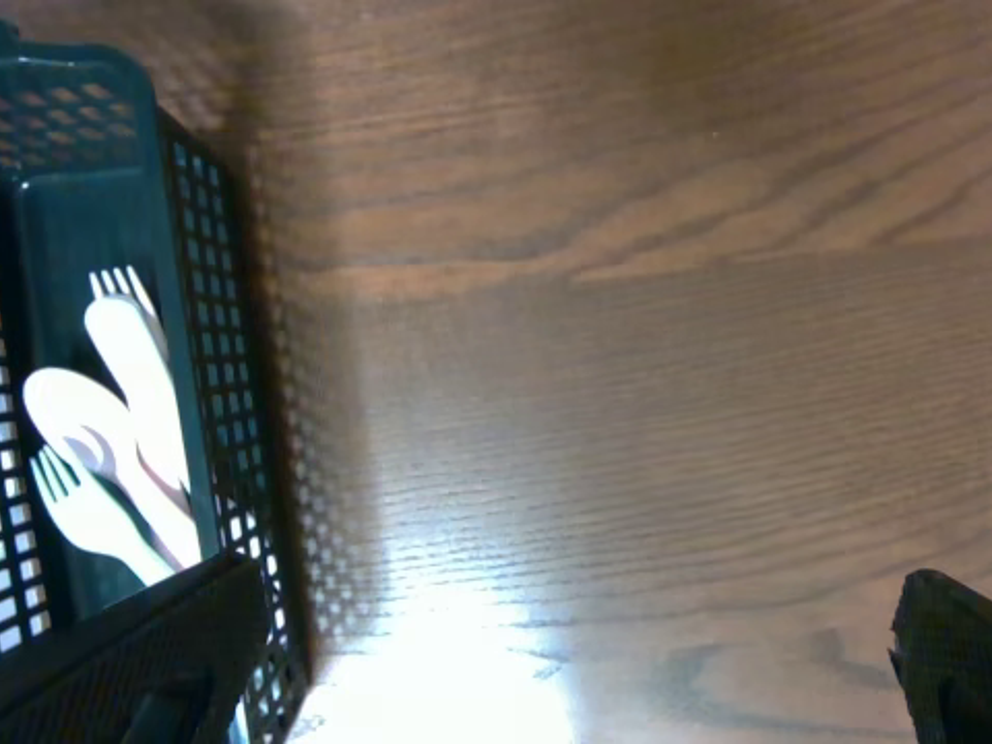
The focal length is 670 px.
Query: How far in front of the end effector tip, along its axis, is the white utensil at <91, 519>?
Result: 0.159 metres
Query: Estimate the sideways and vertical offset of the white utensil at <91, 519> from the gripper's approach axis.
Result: 0.208 metres left, 0.106 metres down
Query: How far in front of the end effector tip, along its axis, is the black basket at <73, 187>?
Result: 0.237 metres
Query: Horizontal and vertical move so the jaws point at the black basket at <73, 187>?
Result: 0.231 metres left, 0.021 metres up
